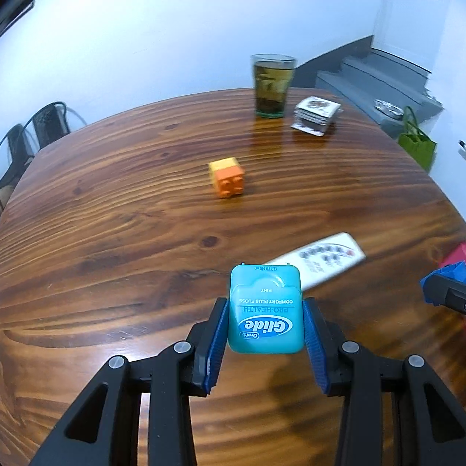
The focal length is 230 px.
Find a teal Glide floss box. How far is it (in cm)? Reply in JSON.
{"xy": [266, 323], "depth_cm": 10.8}
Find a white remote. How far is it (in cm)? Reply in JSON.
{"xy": [321, 260], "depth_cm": 21.7}
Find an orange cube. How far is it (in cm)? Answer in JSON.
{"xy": [227, 173], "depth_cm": 25.8}
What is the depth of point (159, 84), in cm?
126.4
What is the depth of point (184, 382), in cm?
6.5
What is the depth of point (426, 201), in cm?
30.9
